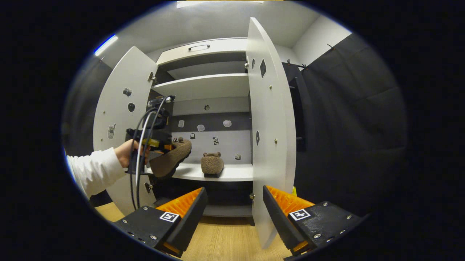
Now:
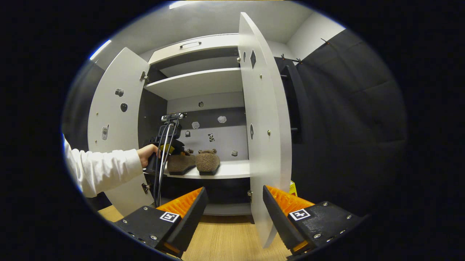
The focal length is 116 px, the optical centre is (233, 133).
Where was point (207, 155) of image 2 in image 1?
[213, 158]
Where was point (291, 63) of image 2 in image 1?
[297, 68]
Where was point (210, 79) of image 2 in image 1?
[218, 84]
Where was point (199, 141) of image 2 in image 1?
[204, 144]
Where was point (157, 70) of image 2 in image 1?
[165, 72]
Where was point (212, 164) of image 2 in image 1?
[217, 167]
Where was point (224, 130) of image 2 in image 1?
[228, 134]
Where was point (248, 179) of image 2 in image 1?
[251, 182]
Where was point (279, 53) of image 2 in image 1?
[285, 58]
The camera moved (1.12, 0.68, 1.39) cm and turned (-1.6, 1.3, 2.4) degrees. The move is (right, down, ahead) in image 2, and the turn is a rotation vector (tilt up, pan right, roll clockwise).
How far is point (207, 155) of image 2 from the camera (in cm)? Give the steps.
Match in image 1: (213, 158)
Lens distortion: too large to triangulate
Depth by eye ≈ 38.4 cm
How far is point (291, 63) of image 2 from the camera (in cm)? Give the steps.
Match in image 1: (297, 68)
Lens distortion: too large to triangulate
Depth by eye ≈ 89.6 cm
